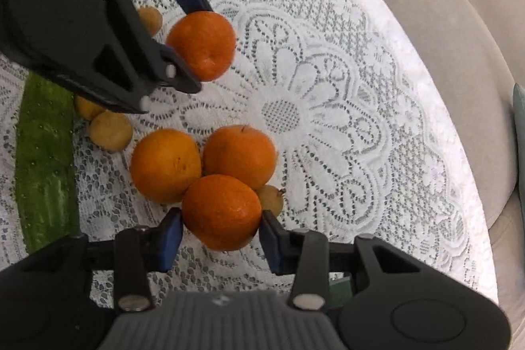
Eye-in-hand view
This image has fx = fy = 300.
Consider the green cucumber. Is the orange at <221, 209> to its right or its left in the image?
right

Would a finger opening of 2cm be wide enough for the orange at <221, 209>?
no

